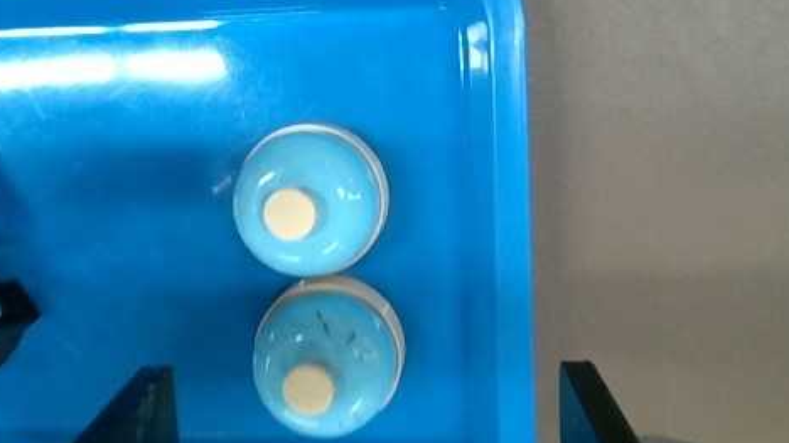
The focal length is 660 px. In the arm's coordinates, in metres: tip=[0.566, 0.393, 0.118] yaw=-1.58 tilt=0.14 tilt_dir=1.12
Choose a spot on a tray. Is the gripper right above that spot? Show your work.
Tray: at (100, 88)
Where the gripper would land: (418, 258)
Offset right in the picture ≈ -0.143 m
Offset up in the picture ≈ 0.077 m
Picture right, in the arm's axes = (cos(yaw), sin(yaw)) = (cos(-1.58), sin(-1.58)) = (-0.009, -1.000)
Picture up, in the arm's axes = (-sin(yaw), cos(yaw)) = (1.000, -0.009)
Move = offset right · picture right + offset up · picture up = -0.143 · (-0.009, -1.000) + 0.077 · (1.000, -0.009) = (0.078, 0.142) m
New position = tip + move = (0.566, 0.393) + (0.078, 0.142) = (0.644, 0.535) m
Distance to move = √(0.078² + 0.142²) = 0.162 m
Lined up (within 0.02 m)? 0.162 ≥ 0.02, so no
